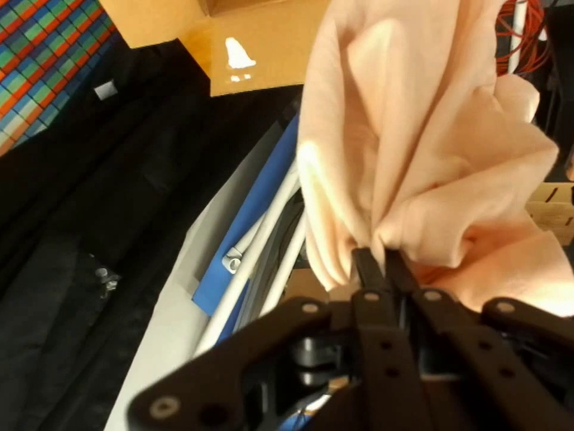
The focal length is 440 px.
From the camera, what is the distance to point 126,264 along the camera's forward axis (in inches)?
32.56

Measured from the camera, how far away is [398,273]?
0.480 feet

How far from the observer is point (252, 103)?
1118 mm

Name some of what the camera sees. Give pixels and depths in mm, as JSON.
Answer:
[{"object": "black curtain", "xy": [63, 269], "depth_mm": 715}, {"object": "pink shirt", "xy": [421, 132], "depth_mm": 175}]

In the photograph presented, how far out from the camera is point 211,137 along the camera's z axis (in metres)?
0.995

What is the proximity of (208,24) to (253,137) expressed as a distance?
1.636 feet

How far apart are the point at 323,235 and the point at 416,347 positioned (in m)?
0.058

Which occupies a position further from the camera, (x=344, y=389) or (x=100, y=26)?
(x=100, y=26)

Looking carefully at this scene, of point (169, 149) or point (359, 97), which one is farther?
point (169, 149)

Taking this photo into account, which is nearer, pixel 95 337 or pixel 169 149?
pixel 95 337

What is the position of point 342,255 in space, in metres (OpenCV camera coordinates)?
(0.021, 0.015, 0.167)

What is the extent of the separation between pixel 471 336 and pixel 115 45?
1.052 metres

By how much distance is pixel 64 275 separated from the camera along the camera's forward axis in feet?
2.351

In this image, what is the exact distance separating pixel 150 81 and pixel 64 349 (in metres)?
0.546

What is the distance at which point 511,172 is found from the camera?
0.529 ft

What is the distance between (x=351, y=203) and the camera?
166 millimetres

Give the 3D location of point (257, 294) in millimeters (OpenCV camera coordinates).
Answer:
(-89, 239, 1331)

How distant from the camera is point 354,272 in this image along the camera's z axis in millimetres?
154
